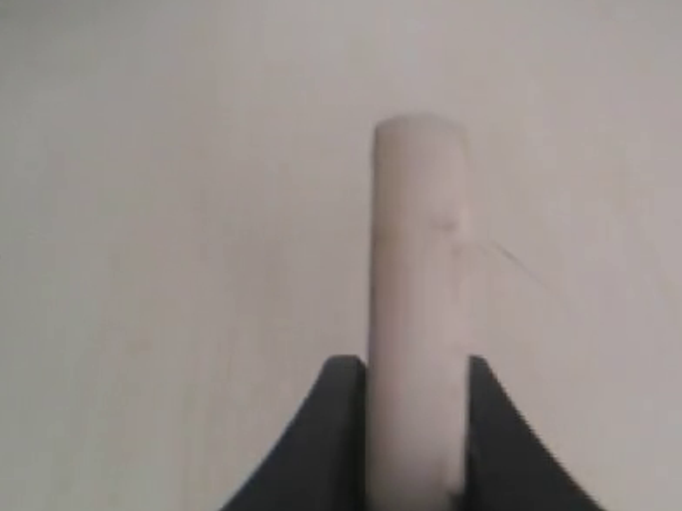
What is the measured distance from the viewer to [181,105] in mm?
541

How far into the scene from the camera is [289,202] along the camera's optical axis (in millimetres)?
465

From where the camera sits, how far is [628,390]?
370mm

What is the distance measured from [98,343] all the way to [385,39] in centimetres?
32.2

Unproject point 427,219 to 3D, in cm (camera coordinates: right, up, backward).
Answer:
(0.9, 0.4, -8.9)

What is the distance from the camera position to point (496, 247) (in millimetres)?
437

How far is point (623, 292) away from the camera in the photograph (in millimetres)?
414

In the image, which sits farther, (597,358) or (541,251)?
(541,251)

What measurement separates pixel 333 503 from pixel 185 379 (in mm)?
301

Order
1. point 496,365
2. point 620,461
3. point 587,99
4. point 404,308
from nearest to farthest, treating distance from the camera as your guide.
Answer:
point 404,308, point 620,461, point 496,365, point 587,99

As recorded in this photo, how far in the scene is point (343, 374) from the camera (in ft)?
0.36

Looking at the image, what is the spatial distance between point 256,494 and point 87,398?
0.30 metres

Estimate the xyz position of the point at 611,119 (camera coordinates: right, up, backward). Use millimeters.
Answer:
(172, 86, -531)

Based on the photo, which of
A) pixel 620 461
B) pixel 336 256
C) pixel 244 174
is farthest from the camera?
pixel 244 174

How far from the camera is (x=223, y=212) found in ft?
1.51

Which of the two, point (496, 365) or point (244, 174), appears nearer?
point (496, 365)

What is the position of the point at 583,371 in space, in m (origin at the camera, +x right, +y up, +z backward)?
(0.107, -0.051, -0.377)

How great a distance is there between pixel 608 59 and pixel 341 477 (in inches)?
21.95

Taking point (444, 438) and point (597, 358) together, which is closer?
point (444, 438)

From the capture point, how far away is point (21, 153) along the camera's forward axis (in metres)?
0.50

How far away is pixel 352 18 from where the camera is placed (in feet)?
2.08

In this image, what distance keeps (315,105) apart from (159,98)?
0.324 ft

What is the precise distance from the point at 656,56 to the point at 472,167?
203mm
